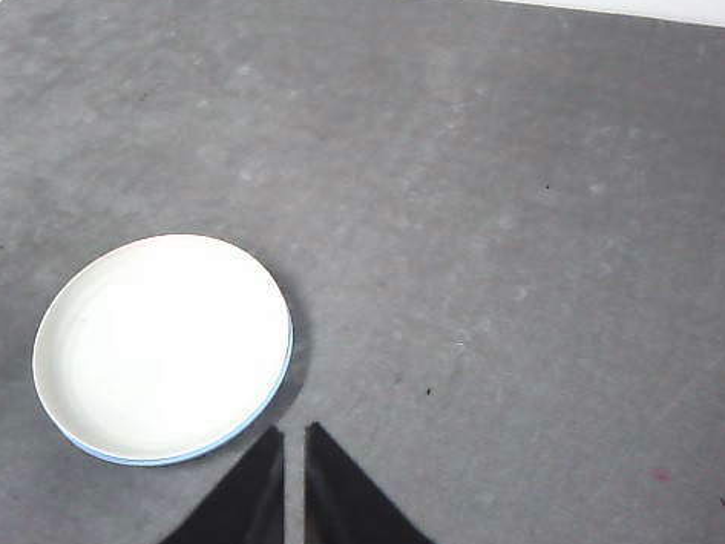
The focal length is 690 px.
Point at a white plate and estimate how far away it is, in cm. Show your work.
Pixel: (164, 342)
Edges: (45, 408), (279, 291)
Apparent size = √((279 − 45)² + (408 − 291)²) = 262 px
Actual size ≈ 20.1 cm
Depth = focal length × actual size ÷ apparent size = 690 × 20.1 ÷ 262 = 52.9 cm
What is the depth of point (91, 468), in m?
0.515
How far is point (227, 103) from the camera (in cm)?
75.6
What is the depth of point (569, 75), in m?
0.705
